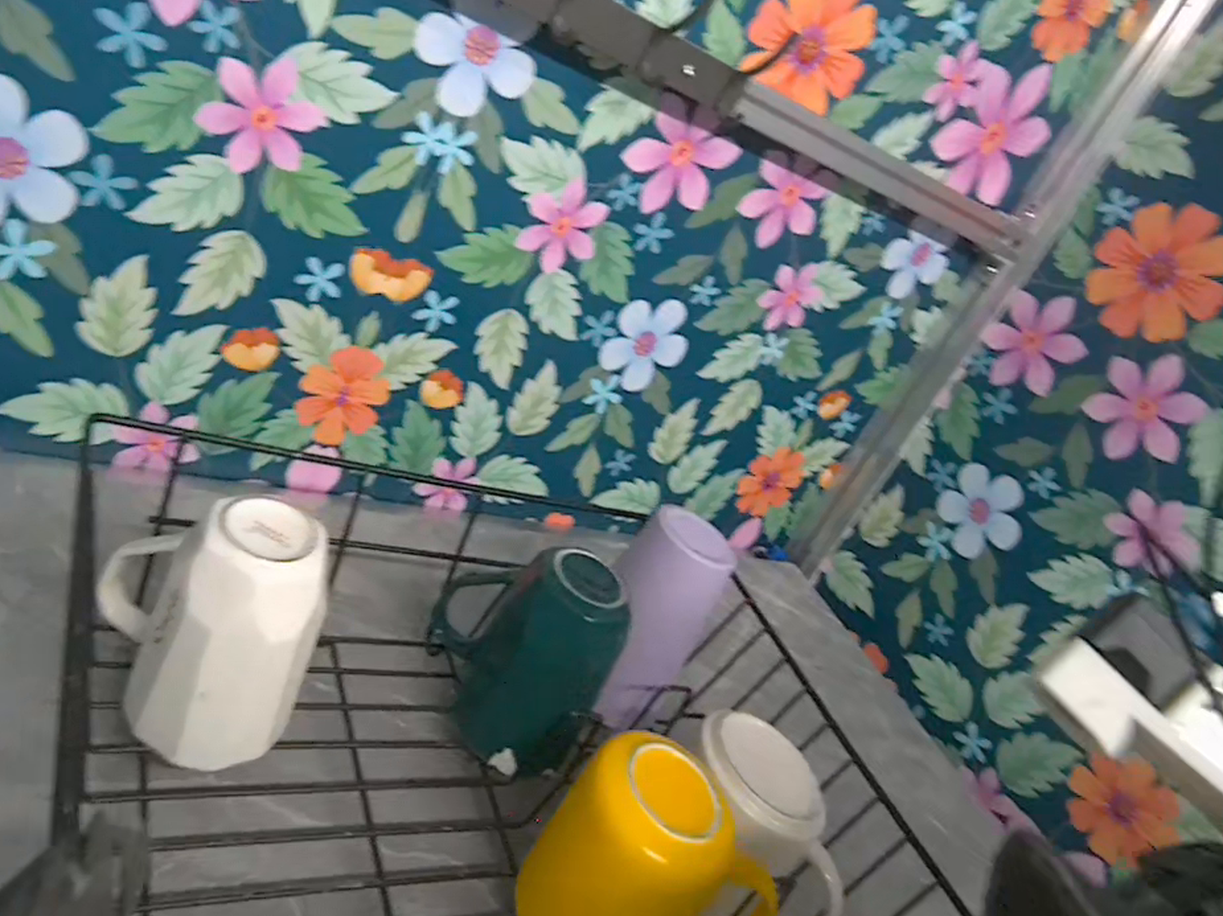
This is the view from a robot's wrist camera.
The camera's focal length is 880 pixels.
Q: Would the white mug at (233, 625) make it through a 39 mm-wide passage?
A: no
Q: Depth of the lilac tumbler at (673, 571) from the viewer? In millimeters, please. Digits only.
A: 570
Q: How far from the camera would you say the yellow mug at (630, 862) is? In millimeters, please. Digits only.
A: 402
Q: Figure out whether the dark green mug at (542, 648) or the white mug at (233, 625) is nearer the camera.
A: white mug
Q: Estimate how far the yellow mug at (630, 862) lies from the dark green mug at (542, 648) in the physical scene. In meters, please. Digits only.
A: 0.12
